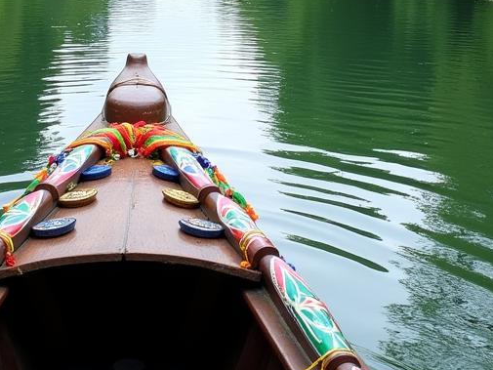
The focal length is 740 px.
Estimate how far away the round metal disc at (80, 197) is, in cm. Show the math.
Endpoints: (59, 198), (96, 197)
Physical size ≈ 18.4 cm
Size in the image = sqrt((96 - 59)^2 + (198 - 197)^2) = 37 px
Distance = focal length * physical size / size in the image = 740 * 18.4 / 37 = 368.0 cm
